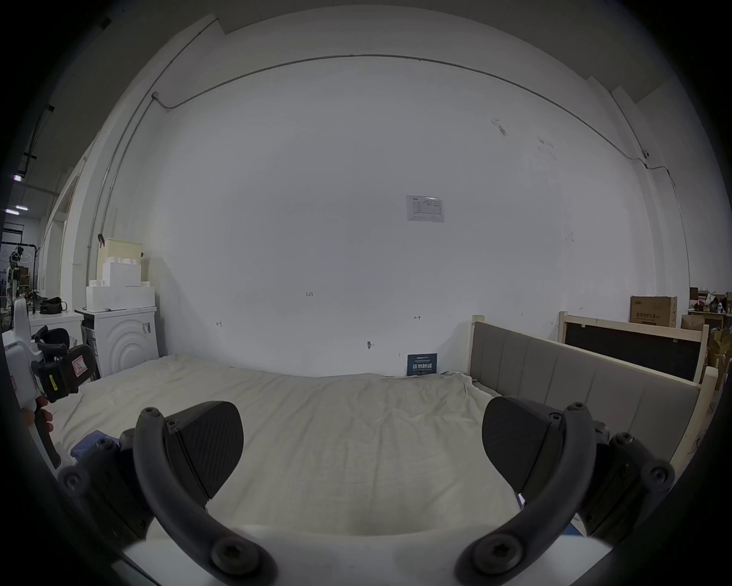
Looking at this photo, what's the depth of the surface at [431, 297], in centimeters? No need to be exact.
120 cm
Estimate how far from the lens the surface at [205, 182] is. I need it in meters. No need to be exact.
1.19 m
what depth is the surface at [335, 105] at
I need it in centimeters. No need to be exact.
119 cm
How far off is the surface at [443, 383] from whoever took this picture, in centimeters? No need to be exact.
98 cm
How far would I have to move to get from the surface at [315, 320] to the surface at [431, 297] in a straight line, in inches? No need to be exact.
26 in
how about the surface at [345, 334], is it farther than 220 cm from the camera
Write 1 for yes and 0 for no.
0
